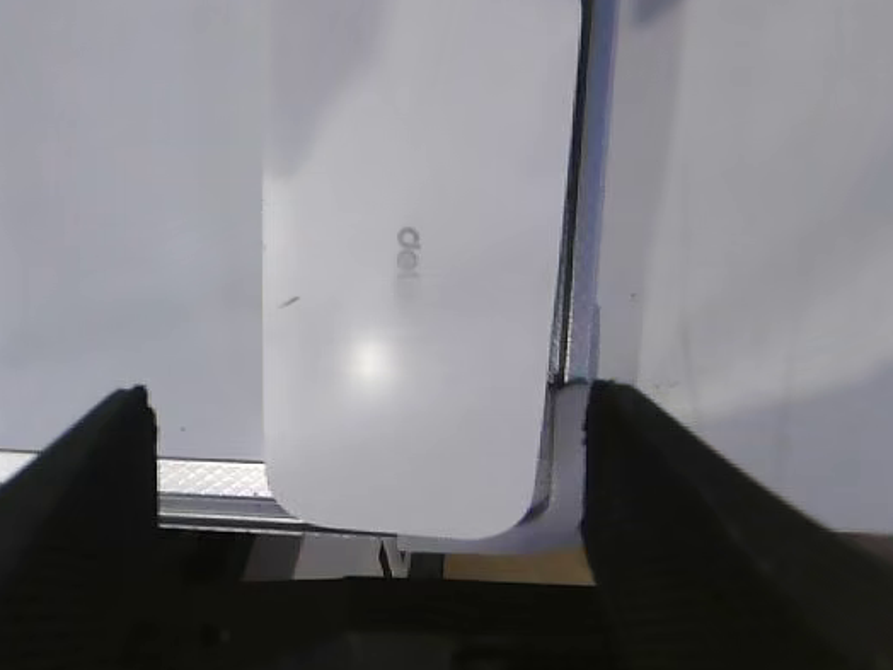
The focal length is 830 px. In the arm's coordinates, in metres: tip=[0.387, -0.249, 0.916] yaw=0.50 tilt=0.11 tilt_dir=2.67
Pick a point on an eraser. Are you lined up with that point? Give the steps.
Eraser: pixel (413, 227)
Where the gripper would land: (377, 299)
Gap right in the picture ≈ 0.007 m
Gap up in the picture ≈ 0.015 m
Picture right, in the arm's axes = (cos(yaw), sin(yaw)) = (cos(0.50), sin(0.50)) = (0.878, 0.479)
Picture up, in the arm's axes = (-sin(yaw), cos(yaw)) = (-0.479, 0.878)
Move = gap right * picture right + gap up * picture up = 0.007 * (0.878, 0.479) + 0.015 * (-0.479, 0.878) = (-0.001, 0.017) m
Target = tip + move = (0.387, -0.249) + (-0.001, 0.017) = (0.386, -0.232) m
Length of the move = sqrt((-0.001)^2 + 0.017^2) = 0.017 m
Lined up (within 0.02 m)? 0.017 < 0.02, so yes
